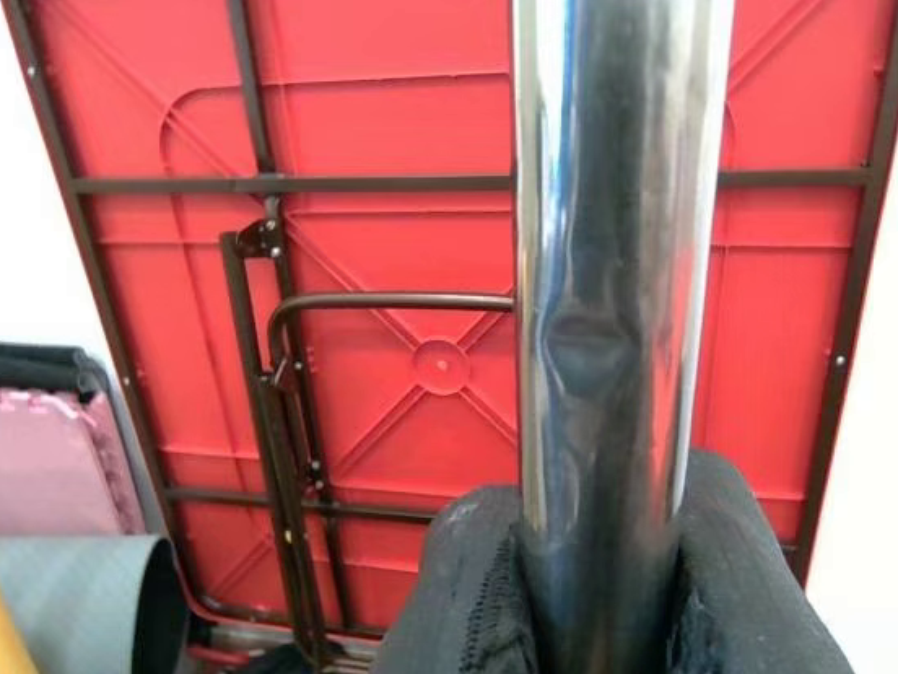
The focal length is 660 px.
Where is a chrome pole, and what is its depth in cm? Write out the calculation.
Position in the image: (619, 74)
Opposite edges: (521, 386), (693, 386)
Size in the image = 693 - 521 = 172 px
Physical size: about 1.7 cm
Depth = focal length * physical size / size in the image = 660 * 1.7 / 172 = 6.5 cm
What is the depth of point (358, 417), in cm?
82.6
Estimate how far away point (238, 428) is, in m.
0.871
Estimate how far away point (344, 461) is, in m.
0.857
